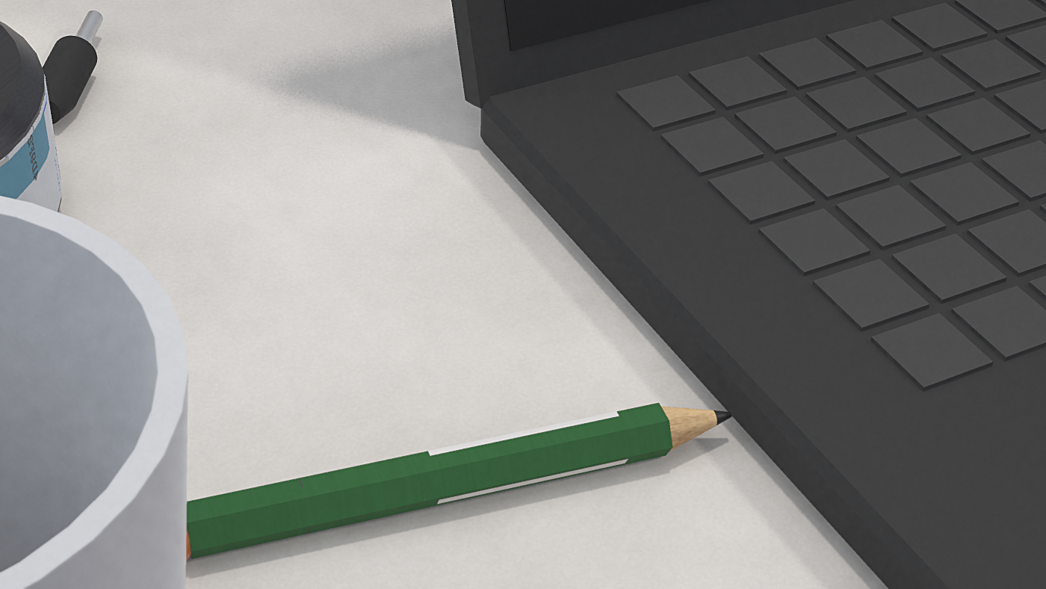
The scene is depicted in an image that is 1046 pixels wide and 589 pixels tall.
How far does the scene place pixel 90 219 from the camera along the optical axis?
0.394 m

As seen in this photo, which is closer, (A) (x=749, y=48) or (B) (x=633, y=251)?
(B) (x=633, y=251)

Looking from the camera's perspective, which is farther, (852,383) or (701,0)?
(701,0)

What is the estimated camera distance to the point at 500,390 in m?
0.355

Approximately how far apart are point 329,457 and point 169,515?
153 millimetres

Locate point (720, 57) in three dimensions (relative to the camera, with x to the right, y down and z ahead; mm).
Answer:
(46, -54, 429)

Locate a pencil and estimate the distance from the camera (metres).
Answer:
[438, 477], 0.324 metres

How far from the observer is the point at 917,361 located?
0.344 meters

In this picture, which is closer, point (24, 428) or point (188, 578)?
point (24, 428)

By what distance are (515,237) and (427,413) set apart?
58 millimetres

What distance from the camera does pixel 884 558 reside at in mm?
313

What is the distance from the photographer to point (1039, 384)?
342 millimetres

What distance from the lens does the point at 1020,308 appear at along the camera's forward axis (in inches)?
14.07

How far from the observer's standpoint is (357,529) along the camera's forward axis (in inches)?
12.80

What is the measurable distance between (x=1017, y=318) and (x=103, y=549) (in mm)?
227

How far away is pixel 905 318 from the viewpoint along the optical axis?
0.356 metres

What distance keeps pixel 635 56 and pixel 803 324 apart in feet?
0.327

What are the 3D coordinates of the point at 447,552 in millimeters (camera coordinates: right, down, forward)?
(-13, 45, 321)
